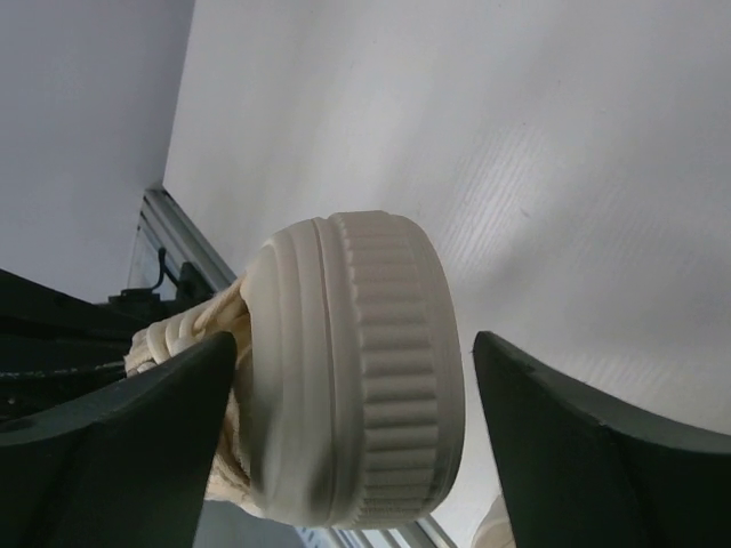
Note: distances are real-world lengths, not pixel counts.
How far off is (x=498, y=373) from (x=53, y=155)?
29.34 inches

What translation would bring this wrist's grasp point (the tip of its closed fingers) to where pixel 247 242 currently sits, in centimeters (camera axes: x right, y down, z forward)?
(-13.6, -6.2, 37.9)

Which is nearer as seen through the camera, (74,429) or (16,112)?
(74,429)

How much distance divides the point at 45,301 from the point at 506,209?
26.4 cm

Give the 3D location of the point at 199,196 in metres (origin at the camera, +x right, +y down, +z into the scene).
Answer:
(-0.229, -0.111, 0.614)

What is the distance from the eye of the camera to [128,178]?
0.728m

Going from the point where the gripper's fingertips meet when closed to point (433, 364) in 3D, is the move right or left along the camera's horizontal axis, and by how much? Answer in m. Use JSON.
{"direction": "right", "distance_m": 0.020}

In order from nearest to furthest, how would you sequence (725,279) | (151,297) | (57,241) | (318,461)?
(318,461) → (725,279) → (151,297) → (57,241)

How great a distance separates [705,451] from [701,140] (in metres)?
0.222

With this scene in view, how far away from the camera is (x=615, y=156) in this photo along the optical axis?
0.242 metres

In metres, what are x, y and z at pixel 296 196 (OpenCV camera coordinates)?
(-0.070, -0.082, 0.453)

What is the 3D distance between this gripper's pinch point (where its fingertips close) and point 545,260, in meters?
0.171

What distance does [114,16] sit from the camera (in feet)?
1.955

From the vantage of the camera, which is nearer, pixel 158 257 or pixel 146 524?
pixel 146 524

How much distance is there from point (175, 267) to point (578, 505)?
0.681 metres

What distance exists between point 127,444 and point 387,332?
0.060 m

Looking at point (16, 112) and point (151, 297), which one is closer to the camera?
point (151, 297)

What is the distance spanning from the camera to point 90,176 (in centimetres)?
69.2

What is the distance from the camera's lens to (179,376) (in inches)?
4.02

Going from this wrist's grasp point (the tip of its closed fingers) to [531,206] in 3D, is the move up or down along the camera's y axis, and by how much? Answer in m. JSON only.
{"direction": "up", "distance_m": 0.065}

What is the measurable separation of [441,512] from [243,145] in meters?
0.429

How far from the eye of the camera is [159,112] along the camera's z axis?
0.698 m

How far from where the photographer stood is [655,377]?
0.234m

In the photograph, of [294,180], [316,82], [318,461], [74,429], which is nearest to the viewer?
[74,429]

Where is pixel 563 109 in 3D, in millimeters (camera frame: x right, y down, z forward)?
(116, -99, 259)

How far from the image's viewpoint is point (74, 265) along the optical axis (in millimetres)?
756

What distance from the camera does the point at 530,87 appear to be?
0.273m
